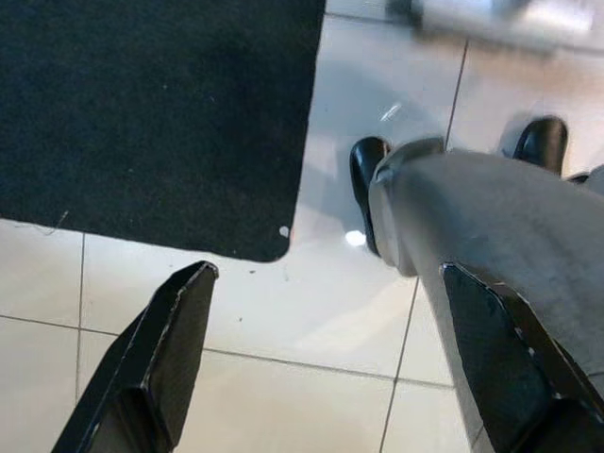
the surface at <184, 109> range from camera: 59.4 centimeters
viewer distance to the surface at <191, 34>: 57.5 centimeters
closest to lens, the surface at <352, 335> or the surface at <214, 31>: The surface at <214, 31>
